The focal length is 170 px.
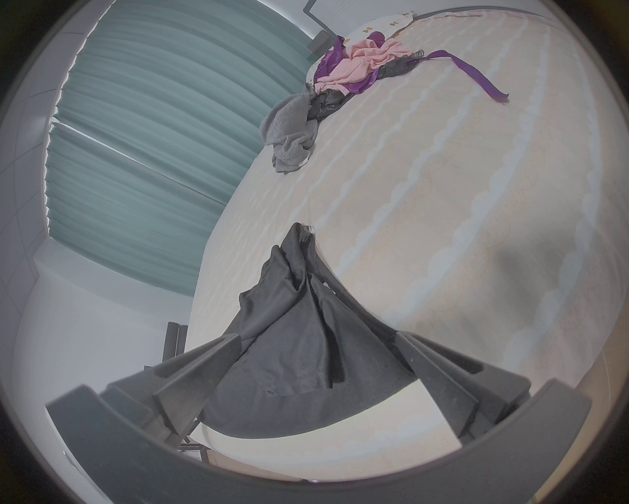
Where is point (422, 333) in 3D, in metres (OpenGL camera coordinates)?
(0.076, -0.057, -0.100)

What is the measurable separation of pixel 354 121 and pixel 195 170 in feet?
5.21

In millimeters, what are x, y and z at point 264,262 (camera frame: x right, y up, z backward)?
(-95, -19, -314)

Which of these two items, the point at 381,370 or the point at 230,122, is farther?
the point at 230,122

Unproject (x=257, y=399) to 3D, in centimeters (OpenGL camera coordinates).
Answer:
(-7.9, -20.4, -18.3)

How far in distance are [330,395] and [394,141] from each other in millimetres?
286

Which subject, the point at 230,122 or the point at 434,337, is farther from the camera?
the point at 230,122

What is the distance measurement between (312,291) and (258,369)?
0.14 metres

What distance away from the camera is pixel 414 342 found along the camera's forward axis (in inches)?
2.81

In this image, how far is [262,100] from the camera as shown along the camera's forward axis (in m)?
1.07

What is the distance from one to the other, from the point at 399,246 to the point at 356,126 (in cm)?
25.2

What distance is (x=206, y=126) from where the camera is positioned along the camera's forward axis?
3.450 feet

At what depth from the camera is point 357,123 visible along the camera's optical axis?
261 mm

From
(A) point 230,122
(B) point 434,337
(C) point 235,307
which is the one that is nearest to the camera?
(B) point 434,337

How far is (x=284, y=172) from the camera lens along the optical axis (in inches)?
16.92

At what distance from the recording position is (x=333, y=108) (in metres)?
0.36

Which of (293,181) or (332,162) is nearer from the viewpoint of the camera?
(332,162)

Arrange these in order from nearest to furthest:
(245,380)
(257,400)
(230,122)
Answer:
1. (257,400)
2. (245,380)
3. (230,122)

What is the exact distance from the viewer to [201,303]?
688 mm

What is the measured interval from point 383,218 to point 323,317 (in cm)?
11.6

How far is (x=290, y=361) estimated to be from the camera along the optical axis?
16.9 cm

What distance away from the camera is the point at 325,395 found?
0.12 meters

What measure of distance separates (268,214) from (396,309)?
35.1 centimetres
